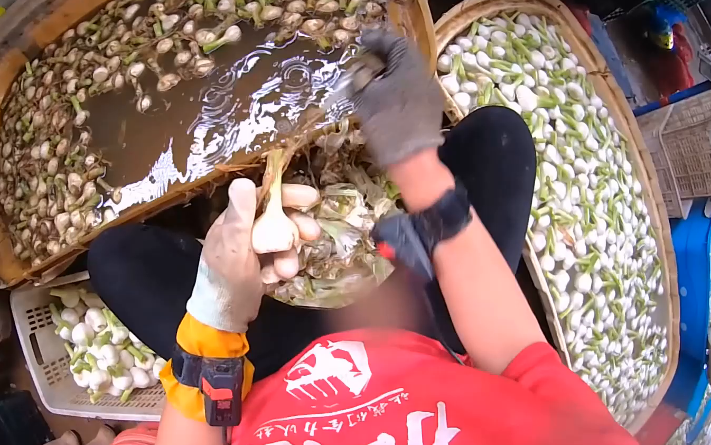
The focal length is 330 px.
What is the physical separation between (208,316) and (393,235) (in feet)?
0.566

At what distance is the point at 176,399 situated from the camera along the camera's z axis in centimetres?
24.0

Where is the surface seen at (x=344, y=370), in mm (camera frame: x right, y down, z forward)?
(-7, 137, 283)

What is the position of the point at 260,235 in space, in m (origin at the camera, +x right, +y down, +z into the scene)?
(-0.081, 0.011, 0.272)

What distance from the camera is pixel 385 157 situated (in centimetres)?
28.0

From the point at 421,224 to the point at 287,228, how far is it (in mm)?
119

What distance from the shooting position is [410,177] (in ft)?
0.913

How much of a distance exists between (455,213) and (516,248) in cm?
20.3

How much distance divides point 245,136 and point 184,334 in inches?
16.59

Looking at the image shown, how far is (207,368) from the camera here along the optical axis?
0.727ft

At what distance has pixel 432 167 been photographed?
0.937ft

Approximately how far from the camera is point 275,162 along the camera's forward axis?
273 millimetres

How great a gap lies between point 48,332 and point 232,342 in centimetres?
78.2

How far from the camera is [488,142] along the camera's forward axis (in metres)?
0.371

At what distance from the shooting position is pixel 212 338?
9.91 inches

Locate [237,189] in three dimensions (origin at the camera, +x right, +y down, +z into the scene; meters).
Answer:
(-0.096, -0.028, 0.256)

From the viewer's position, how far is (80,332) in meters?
0.550
